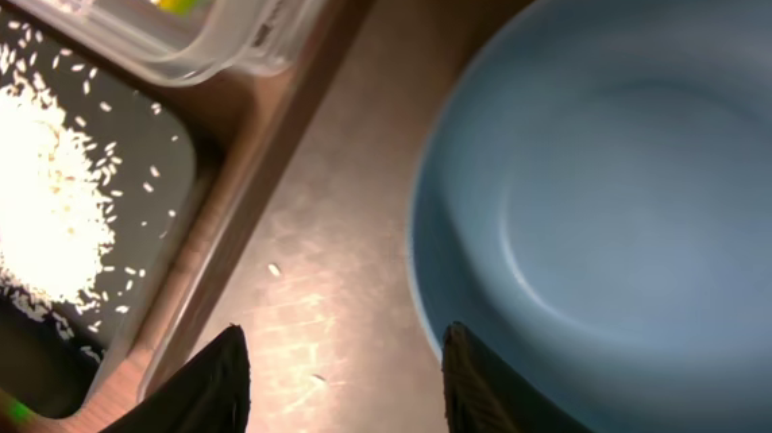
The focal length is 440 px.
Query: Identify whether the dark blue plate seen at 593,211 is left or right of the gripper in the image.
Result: right
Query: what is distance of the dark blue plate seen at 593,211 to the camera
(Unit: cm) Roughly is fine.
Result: 20 cm
